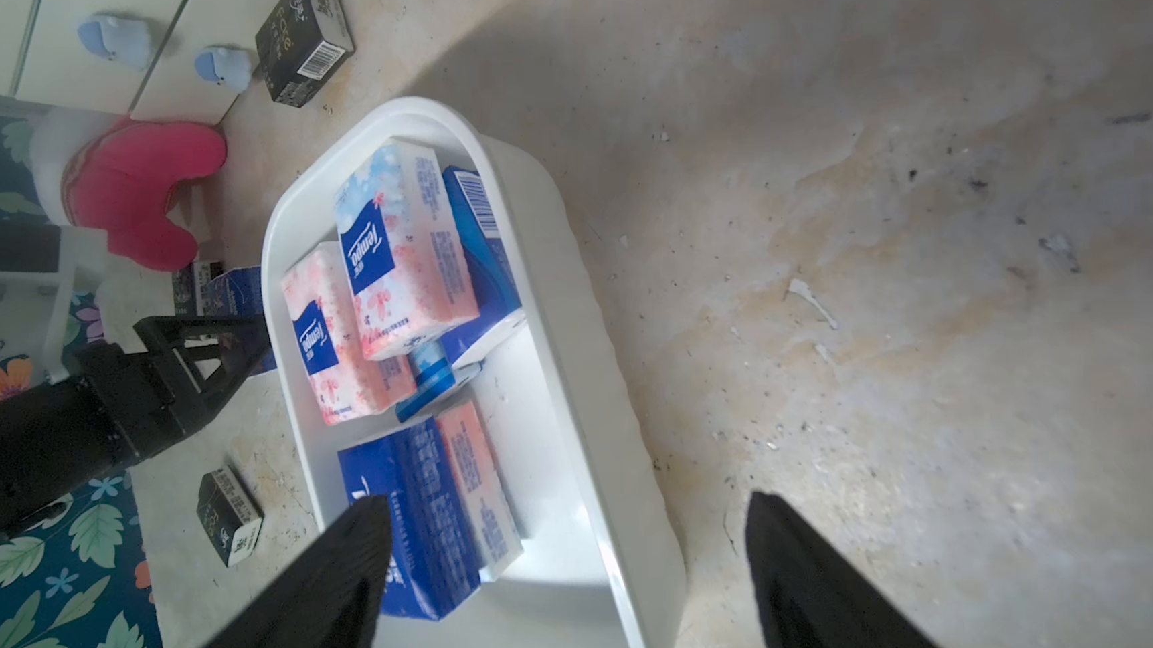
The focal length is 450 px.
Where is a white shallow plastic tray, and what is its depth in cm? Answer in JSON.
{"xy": [581, 610], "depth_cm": 21.6}
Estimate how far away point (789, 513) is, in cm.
8.6
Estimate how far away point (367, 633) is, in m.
0.086
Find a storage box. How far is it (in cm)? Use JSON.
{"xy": [304, 41], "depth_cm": 26.4}
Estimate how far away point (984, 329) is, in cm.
13.6
